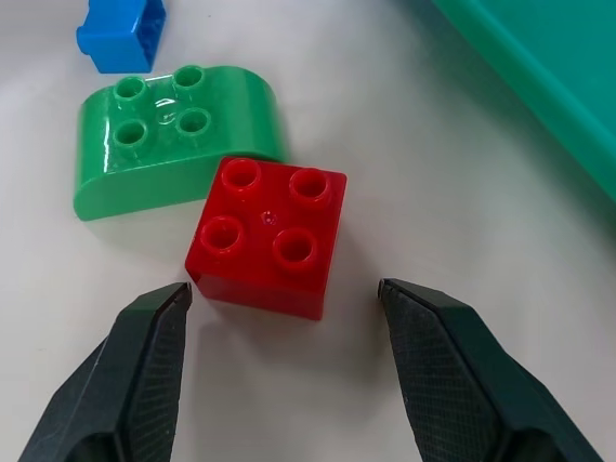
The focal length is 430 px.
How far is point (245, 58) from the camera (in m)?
0.141
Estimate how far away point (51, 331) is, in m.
0.107
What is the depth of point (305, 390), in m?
0.096
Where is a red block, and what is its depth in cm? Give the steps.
Pixel: (269, 235)
Endpoints: (250, 307), (277, 163)
Span in pixels = sqrt((277 - 250)^2 + (307 - 163)^2) = 147 px
Real span ≈ 3.5 cm
Depth = focal length * real span / span in pixels = 430 * 3.5 / 147 = 10.2 cm
